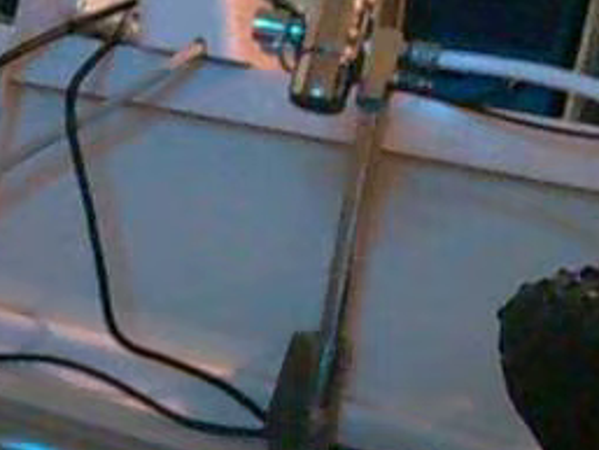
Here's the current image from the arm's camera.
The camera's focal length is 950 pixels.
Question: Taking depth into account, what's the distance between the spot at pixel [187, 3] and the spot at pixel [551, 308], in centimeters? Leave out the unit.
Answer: 48.4

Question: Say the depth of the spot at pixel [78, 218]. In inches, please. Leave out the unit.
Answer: 24.1

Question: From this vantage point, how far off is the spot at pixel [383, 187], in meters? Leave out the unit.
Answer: 0.577

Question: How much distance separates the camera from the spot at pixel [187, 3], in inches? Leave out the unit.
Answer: 21.8

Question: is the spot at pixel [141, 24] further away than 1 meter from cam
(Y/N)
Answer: N

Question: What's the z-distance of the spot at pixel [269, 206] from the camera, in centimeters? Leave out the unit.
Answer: 58.2

